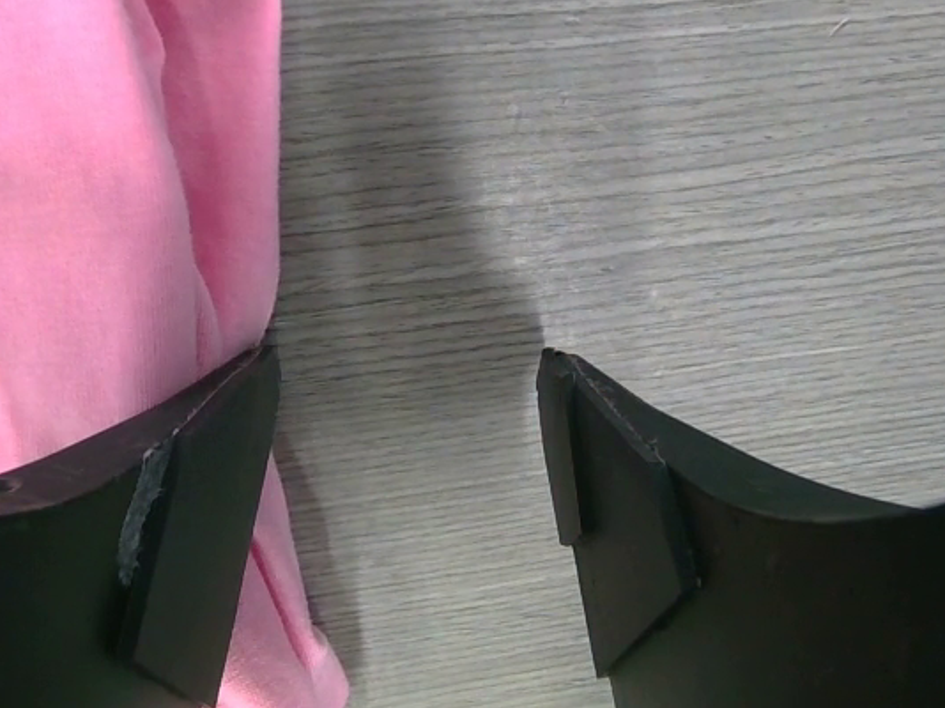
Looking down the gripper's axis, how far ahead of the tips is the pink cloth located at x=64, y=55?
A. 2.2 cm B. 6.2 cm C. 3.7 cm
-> A.
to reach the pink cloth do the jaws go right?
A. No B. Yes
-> A.
